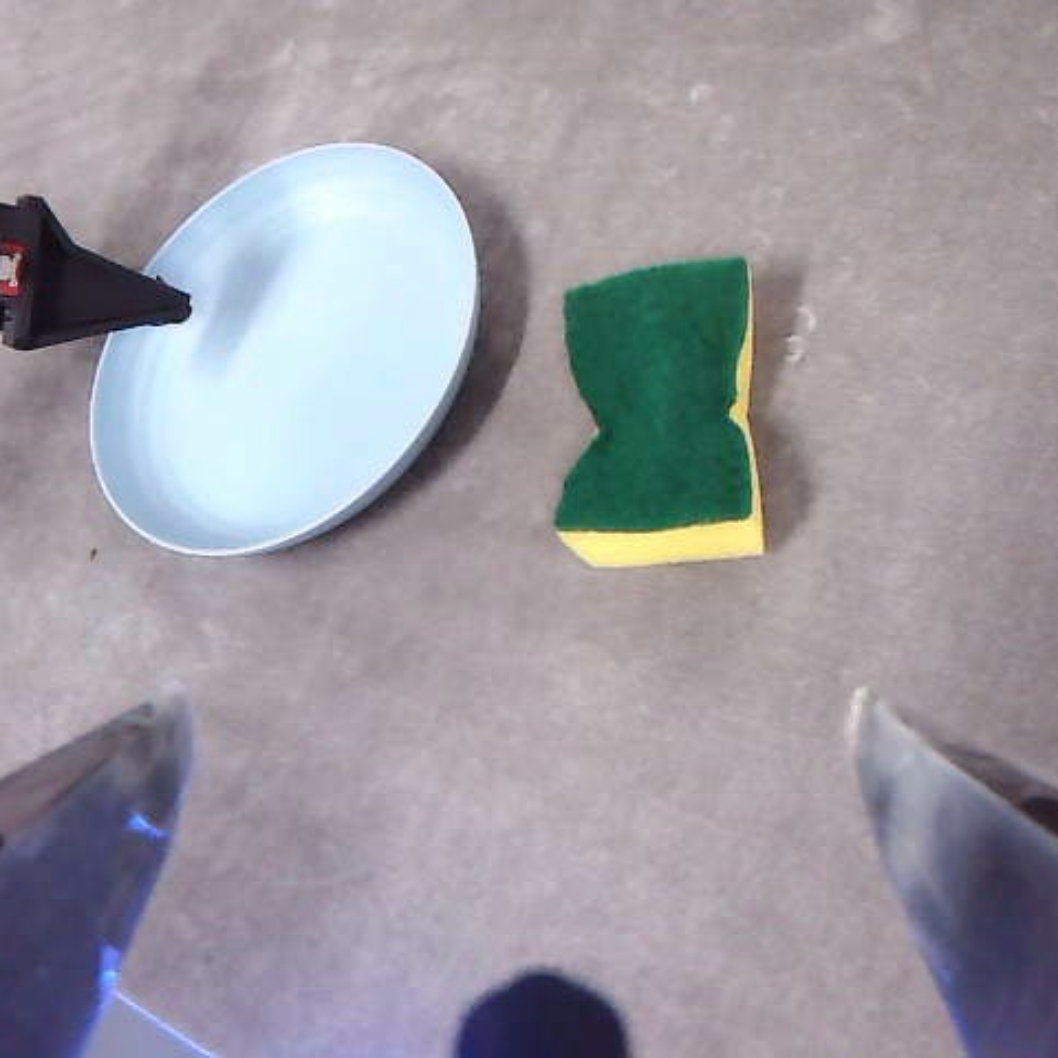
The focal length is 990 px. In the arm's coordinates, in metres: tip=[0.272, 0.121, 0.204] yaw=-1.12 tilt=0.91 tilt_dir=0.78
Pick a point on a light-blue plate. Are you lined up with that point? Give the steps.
Light-blue plate: pixel (256, 419)
Where the gripper would land, going straight down: (771, 892)
Offset right in the image ≈ -0.204 m
Offset up in the image ≈ 0.205 m
Image right, in the arm's axes = (cos(yaw), sin(yaw)) = (cos(-1.12), sin(-1.12)) = (0.436, -0.900)
Image up, in the arm's axes = (-sin(yaw), cos(yaw)) = (0.900, 0.436)
Move = offset right × image right + offset up × image up = -0.204 × (0.436, -0.900) + 0.205 × (0.900, 0.436) = (0.096, 0.273) m
Target = tip + move = (0.272, 0.121) + (0.096, 0.273) = (0.368, 0.394) m
Distance to move = √(0.096² + 0.273²) = 0.289 m
Lined up (within 0.02 m)? 0.289 ≥ 0.02, so no
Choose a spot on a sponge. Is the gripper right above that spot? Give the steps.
Sponge: pixel (664, 486)
Where the gripper would land, going straight down: (771, 892)
Offset right in the image ≈ -0.013 m
Offset up in the image ≈ 0.117 m
Image right, in the arm's axes = (cos(yaw), sin(yaw)) = (cos(-1.12), sin(-1.12)) = (0.436, -0.900)
Image up, in the arm's axes = (-sin(yaw), cos(yaw)) = (0.900, 0.436)
Move = offset right × image right + offset up × image up = -0.013 × (0.436, -0.900) + 0.117 × (0.900, 0.436) = (0.100, 0.063) m
Target = tip + move = (0.272, 0.121) + (0.100, 0.063) = (0.372, 0.184) m
Distance to move = √(0.100² + 0.063²) = 0.118 m
Lined up (within 0.02 m)? 0.118 ≥ 0.02, so no
